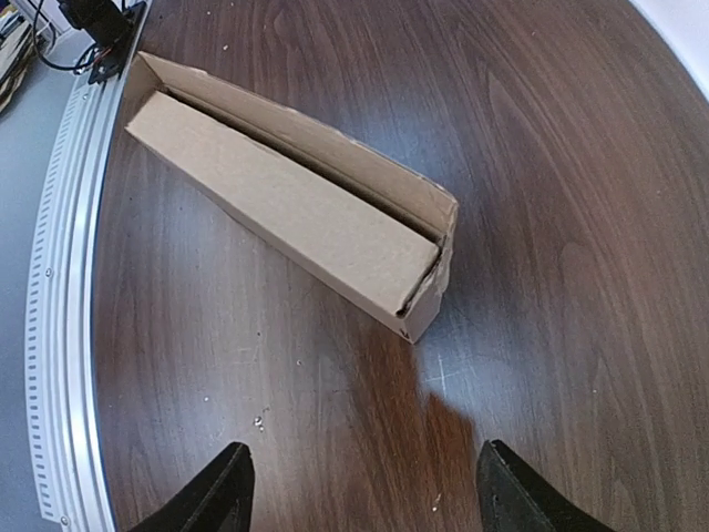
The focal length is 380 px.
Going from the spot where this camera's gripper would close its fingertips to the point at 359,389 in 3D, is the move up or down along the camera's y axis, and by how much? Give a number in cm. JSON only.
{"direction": "down", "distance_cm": 3.7}

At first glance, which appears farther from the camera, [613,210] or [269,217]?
[613,210]

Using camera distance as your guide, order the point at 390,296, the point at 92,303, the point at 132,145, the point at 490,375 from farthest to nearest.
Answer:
the point at 132,145 > the point at 92,303 > the point at 490,375 > the point at 390,296

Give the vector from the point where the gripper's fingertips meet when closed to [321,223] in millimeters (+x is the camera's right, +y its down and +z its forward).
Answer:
(-17, -71, 58)

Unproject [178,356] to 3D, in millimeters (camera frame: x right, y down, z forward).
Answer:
(-157, 80, 294)

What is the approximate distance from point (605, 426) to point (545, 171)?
218 millimetres

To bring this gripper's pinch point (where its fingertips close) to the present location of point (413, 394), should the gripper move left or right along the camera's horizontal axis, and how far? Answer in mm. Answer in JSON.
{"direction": "right", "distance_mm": 37}

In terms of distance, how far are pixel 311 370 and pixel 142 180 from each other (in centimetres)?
28.6

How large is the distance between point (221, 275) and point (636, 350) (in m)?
0.350

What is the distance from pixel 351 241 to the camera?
0.145m

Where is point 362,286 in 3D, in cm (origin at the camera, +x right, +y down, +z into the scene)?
(0.1, 0.8, 13.8)

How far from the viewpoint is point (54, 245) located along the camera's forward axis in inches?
13.66

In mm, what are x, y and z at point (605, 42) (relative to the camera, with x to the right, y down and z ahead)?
(301, -271, 337)

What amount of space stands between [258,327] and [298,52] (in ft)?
1.047

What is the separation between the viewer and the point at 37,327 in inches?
12.39

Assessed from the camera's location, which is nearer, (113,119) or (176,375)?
(176,375)

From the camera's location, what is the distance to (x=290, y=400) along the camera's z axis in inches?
10.61

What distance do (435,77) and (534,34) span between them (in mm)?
150

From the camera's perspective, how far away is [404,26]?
385 mm

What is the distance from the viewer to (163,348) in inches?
11.73

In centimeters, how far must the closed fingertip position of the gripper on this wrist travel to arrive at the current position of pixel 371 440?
17.3

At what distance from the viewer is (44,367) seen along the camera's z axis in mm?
299

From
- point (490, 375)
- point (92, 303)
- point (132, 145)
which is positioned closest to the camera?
point (490, 375)

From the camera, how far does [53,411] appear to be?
11.11 inches

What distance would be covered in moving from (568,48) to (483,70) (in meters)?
0.123

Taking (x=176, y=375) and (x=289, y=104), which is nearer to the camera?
(x=176, y=375)

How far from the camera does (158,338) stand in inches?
11.87
